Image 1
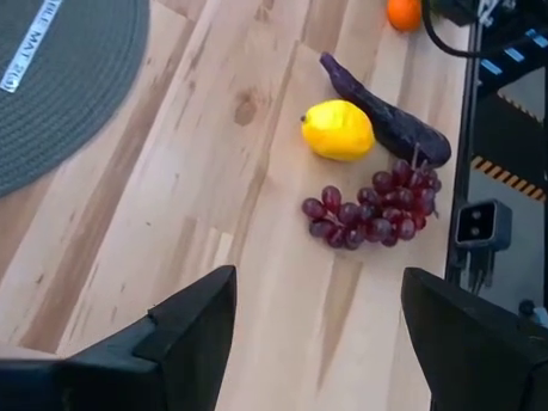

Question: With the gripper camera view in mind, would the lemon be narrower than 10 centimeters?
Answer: yes

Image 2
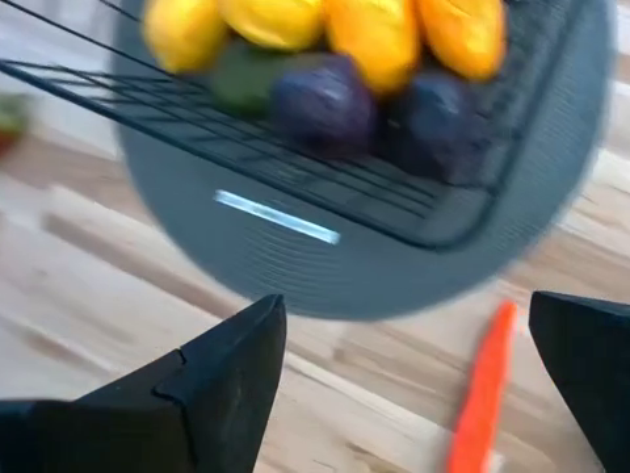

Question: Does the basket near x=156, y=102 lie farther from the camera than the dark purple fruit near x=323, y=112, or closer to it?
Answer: farther

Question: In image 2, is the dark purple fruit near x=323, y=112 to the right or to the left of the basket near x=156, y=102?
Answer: right

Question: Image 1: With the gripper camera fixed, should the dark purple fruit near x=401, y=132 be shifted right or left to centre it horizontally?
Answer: left

